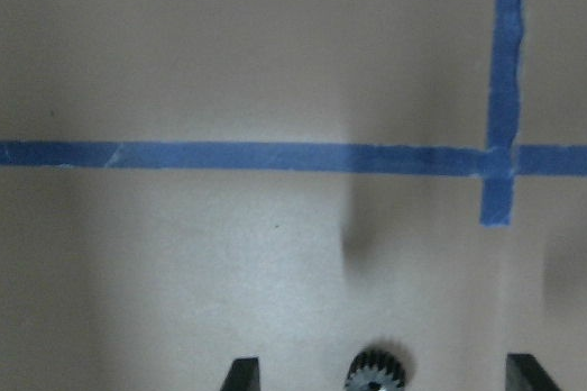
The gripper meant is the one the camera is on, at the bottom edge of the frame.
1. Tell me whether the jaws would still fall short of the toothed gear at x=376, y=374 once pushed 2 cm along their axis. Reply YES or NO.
YES
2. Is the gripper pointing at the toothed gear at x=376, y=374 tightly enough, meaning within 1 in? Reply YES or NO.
YES
